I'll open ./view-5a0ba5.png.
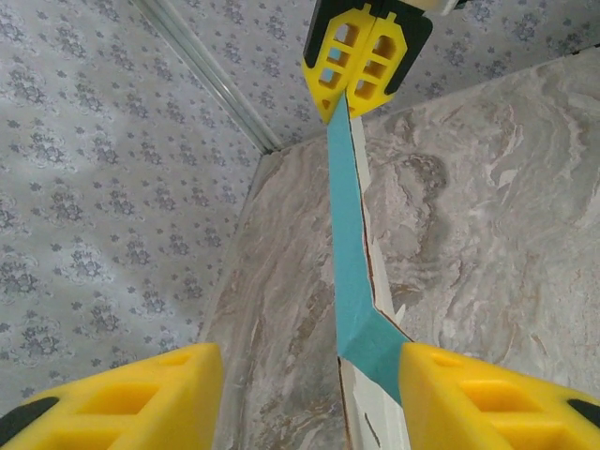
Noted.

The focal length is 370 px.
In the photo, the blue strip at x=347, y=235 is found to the right of the gripper.
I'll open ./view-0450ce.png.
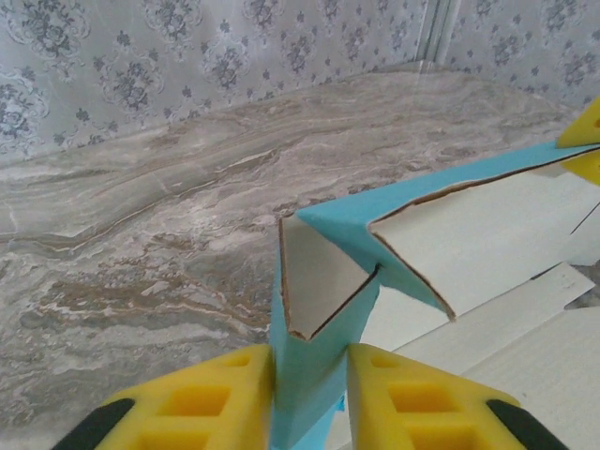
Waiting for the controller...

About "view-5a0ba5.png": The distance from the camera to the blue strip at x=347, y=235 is 13 centimetres.
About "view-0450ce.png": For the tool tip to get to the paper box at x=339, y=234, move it 1 centimetre to the right, 4 centimetres up and 0 centimetres back.
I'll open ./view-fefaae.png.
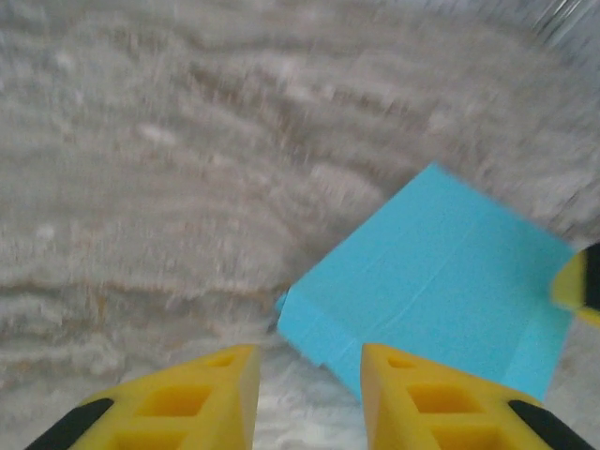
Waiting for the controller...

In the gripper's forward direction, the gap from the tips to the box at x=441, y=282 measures 14 centimetres.
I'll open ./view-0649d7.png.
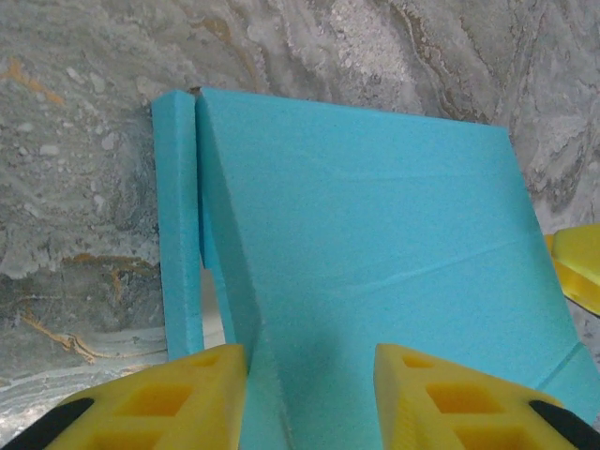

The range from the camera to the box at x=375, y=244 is 12 centimetres.
